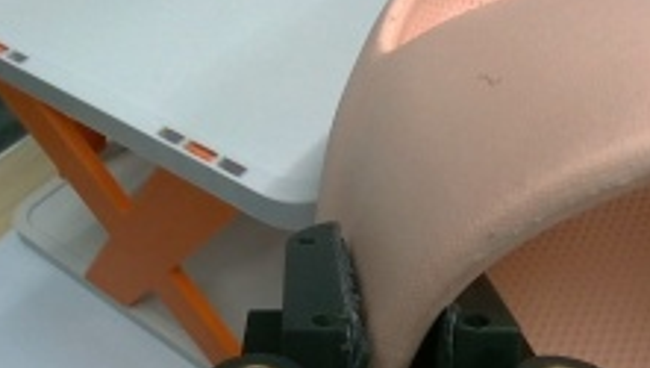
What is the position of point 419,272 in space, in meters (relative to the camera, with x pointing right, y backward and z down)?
(0.012, -0.081, 0.011)

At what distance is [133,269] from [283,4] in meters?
0.142

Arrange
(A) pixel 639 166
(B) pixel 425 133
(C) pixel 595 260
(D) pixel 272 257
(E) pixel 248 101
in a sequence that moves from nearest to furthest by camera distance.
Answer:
1. (A) pixel 639 166
2. (B) pixel 425 133
3. (C) pixel 595 260
4. (E) pixel 248 101
5. (D) pixel 272 257

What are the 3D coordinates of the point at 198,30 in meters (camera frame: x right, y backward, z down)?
(-0.051, -0.260, -0.061)

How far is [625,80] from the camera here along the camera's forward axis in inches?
3.18

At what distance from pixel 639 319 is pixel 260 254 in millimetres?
242

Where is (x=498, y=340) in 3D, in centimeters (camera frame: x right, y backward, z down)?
(2.1, -7.5, 1.9)

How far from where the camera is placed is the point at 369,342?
0.085 meters

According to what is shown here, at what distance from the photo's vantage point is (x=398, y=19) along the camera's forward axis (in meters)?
0.150

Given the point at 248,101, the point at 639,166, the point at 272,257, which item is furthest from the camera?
the point at 272,257

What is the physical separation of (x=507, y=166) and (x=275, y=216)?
121mm

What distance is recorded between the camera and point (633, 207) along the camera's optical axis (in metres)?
0.187

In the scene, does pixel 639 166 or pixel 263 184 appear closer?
pixel 639 166

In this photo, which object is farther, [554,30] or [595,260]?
[595,260]

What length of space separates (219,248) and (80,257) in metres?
0.085

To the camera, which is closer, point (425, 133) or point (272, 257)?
point (425, 133)

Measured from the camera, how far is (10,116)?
5.171ft

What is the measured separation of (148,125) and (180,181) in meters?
0.024

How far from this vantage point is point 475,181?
0.265 ft

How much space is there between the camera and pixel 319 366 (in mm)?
77

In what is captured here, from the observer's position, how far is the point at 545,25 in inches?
3.79

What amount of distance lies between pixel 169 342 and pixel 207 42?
175mm

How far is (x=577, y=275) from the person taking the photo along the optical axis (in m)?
0.185
